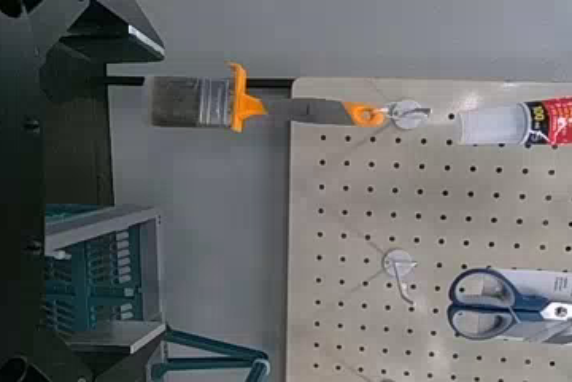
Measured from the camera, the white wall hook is 16.2 in away.
